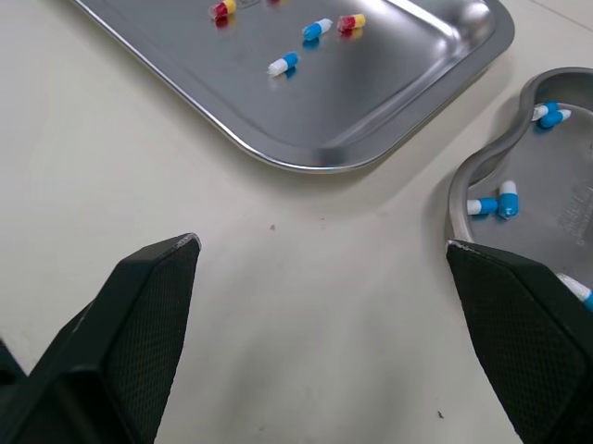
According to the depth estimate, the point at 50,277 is 14.1 cm from the camera.
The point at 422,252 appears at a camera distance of 15.9 cm.
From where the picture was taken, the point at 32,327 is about 13.1 cm away.
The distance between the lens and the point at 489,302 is 8.0 cm.
